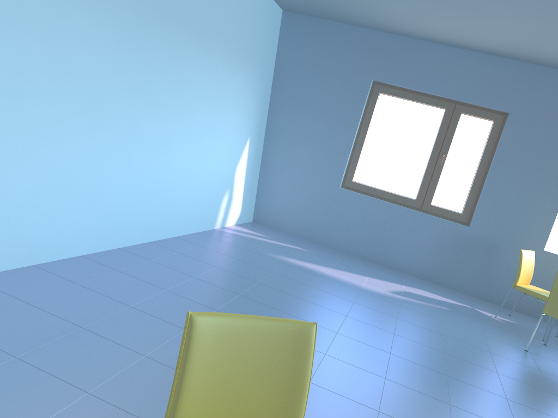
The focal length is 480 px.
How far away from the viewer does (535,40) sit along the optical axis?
13.8 ft

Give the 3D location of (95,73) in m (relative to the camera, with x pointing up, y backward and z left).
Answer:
(0.79, -2.82, 1.07)

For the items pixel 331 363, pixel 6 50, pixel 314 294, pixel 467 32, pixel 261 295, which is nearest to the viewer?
pixel 6 50

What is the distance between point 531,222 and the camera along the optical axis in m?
5.04

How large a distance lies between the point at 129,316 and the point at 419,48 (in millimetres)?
4227

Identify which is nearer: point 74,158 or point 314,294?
point 74,158

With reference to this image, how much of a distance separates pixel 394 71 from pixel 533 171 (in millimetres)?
1798

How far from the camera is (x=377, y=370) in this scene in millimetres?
2741

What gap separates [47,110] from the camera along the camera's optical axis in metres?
2.59

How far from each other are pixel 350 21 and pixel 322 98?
2.88ft

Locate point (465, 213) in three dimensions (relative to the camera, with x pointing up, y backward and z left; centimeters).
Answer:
(-4, -527, -203)

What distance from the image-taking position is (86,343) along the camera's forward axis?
2174mm

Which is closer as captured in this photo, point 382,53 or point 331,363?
point 331,363

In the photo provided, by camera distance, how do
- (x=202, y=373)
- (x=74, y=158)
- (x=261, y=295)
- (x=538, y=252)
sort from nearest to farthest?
(x=202, y=373) < (x=74, y=158) < (x=261, y=295) < (x=538, y=252)

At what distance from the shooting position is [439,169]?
17.4 ft

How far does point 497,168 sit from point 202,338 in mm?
4767

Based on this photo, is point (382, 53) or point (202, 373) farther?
point (382, 53)

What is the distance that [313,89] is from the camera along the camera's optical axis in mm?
5602

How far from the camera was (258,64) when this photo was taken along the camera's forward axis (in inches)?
205

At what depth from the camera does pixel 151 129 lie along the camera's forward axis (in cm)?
348

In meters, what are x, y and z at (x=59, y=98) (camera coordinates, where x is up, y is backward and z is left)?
(0.60, -2.64, 1.20)

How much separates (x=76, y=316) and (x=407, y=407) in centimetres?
171

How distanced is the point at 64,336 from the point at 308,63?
14.1 ft
